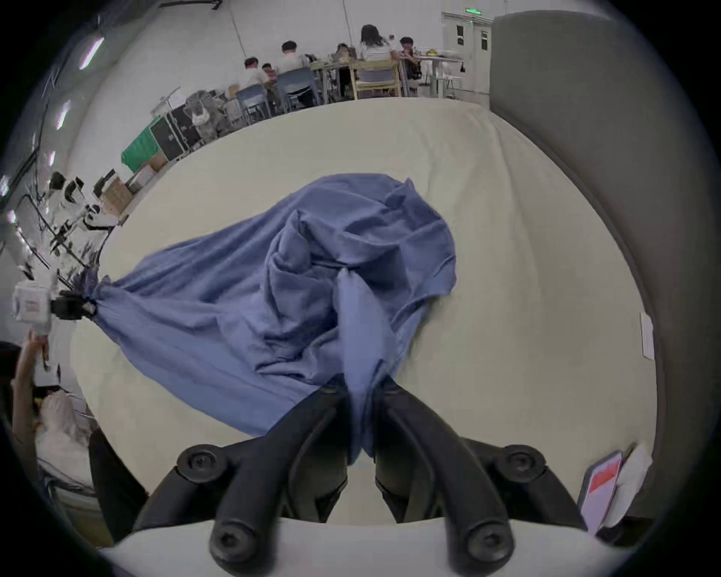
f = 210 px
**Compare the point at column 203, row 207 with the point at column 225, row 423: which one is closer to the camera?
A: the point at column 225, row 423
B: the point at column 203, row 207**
A

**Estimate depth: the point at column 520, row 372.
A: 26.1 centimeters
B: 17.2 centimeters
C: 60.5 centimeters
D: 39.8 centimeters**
B

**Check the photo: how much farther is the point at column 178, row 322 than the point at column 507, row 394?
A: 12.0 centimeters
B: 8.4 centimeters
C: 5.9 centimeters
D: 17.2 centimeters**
C

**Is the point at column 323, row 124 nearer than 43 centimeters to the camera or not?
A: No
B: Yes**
A

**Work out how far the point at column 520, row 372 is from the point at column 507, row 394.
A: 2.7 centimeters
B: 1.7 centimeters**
A

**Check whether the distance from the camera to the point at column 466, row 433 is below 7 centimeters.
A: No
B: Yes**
A

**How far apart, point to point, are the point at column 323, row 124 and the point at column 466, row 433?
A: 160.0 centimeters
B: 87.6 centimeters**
B

